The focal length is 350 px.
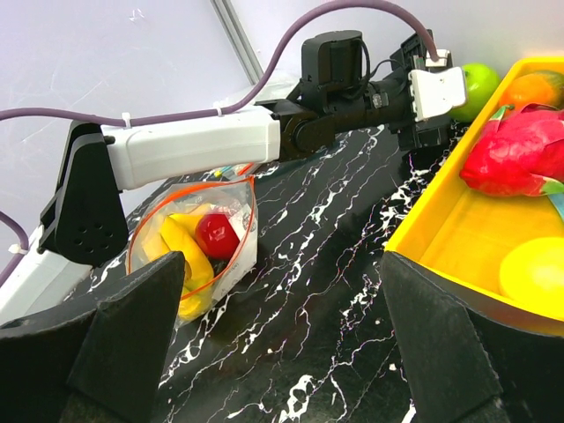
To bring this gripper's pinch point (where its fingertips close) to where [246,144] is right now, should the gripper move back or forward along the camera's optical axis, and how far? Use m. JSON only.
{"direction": "forward", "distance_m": 0.218}

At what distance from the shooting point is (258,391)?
1.209 ft

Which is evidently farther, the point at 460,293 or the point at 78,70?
the point at 78,70

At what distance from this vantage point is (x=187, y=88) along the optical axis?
2.558 ft

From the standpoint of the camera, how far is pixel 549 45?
446 mm

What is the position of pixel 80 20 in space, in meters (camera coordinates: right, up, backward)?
(-0.366, 0.347, -0.609)

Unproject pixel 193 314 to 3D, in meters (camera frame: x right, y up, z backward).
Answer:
(-0.115, -0.123, -0.429)

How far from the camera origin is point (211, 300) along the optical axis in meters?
0.433

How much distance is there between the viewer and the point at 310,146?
1.347 ft

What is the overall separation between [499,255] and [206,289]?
12.97 inches

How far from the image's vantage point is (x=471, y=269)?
0.366 m

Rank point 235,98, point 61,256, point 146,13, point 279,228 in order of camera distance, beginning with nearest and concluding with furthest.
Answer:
point 61,256 < point 279,228 < point 146,13 < point 235,98

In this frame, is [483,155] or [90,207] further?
[483,155]

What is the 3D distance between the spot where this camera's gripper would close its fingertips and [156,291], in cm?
5.3

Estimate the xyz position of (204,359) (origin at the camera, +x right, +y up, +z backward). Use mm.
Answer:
(-99, -176, -420)

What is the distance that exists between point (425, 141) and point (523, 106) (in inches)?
4.44

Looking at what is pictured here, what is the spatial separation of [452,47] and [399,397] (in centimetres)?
50.1

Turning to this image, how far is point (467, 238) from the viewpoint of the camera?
391mm

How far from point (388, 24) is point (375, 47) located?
0.167 ft

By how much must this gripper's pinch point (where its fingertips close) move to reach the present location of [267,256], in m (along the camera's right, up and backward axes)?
(-0.024, -0.040, -0.344)

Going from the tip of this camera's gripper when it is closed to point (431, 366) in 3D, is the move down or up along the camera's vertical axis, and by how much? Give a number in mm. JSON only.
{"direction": "down", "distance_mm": 24}

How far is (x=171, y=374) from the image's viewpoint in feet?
1.389

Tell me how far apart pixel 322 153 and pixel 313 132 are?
207mm

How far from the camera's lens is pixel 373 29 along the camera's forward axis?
0.594 meters

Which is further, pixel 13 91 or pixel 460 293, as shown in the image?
pixel 13 91

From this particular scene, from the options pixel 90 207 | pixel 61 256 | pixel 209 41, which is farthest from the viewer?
pixel 209 41

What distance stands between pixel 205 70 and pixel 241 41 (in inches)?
4.45
